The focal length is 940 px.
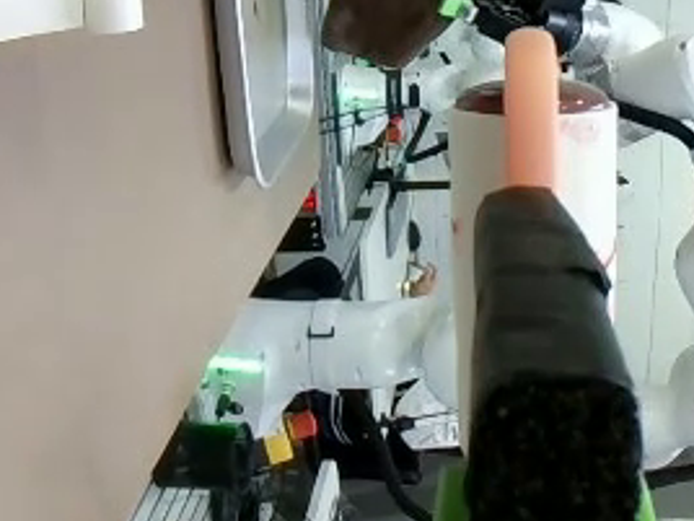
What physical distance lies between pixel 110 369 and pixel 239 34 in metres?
0.322

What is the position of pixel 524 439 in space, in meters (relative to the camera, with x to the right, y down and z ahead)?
(0.019, 0.020, 0.102)

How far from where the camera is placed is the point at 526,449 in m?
0.101

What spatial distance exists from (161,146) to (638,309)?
3740 millimetres

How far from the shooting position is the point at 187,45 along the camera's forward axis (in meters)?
0.731

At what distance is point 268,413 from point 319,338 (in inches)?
5.23

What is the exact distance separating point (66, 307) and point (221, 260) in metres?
0.300

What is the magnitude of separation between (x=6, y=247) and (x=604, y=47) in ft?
2.516

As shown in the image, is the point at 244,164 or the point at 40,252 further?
the point at 244,164

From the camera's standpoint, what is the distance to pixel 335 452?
151.8cm

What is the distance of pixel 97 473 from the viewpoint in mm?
566

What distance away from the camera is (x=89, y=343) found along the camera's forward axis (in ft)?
1.845

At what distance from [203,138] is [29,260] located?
11.99 inches

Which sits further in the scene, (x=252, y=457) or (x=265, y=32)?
(x=252, y=457)

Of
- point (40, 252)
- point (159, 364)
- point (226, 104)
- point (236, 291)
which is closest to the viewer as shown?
point (40, 252)

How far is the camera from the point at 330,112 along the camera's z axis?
2151 mm

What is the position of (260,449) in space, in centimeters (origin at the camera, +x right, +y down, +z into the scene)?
(-11.9, 25.2, 124.3)

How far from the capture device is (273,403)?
1176 millimetres

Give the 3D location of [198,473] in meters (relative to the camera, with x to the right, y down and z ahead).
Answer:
(-0.171, 0.239, 1.040)

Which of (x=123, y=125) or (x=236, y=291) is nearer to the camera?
(x=123, y=125)

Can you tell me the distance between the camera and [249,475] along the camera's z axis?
113.7 centimetres

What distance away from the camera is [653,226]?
3.963 meters

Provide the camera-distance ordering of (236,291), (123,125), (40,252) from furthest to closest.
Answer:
(236,291) → (123,125) → (40,252)
